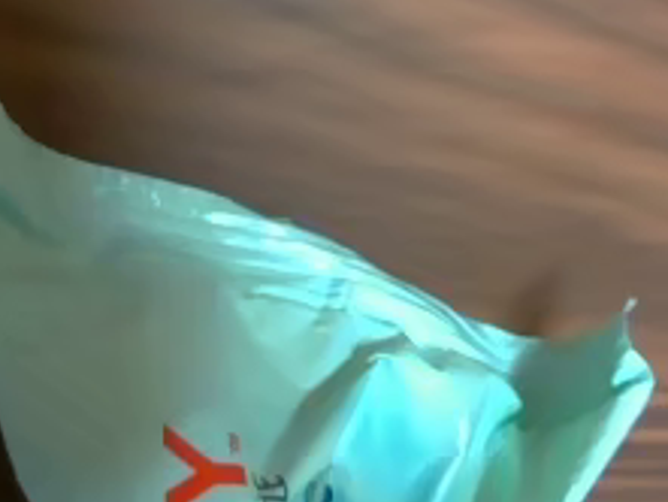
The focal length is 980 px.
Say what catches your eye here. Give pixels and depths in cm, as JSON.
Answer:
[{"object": "mint-green plastic packet", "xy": [276, 394], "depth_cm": 8.9}]

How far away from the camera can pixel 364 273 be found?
106 millimetres

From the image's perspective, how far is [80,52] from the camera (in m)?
0.092

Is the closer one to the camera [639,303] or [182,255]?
[182,255]

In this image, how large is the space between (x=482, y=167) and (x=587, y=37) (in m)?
0.018

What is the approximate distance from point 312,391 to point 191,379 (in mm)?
13

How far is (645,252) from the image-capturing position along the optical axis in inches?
4.76

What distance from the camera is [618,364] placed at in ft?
0.392

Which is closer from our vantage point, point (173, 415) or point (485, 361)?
point (173, 415)

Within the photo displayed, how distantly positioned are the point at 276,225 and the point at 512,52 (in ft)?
0.104

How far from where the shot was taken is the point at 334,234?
10.6cm

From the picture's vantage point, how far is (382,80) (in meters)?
0.104

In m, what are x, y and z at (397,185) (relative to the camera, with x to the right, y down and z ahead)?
(0.006, -0.007, 0.108)

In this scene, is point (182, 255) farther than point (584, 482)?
No

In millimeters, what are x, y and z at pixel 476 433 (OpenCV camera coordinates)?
(15, 20, 113)

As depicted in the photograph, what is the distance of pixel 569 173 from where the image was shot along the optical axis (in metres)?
0.115

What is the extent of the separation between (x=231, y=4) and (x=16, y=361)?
40 millimetres

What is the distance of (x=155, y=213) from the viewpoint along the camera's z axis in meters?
0.096
